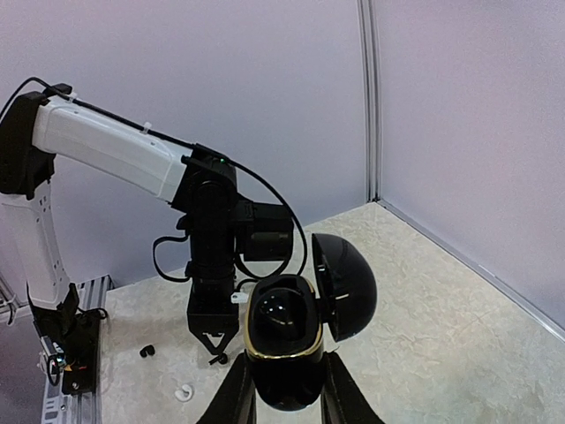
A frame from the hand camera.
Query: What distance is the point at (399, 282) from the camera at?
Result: 52.0cm
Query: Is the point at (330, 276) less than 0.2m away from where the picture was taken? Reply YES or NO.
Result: YES
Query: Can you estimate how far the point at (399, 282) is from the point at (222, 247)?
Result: 34.6cm
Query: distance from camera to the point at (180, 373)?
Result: 40.4cm
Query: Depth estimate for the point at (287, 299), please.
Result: 8.3cm
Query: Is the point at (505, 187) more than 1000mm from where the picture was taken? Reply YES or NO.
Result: NO
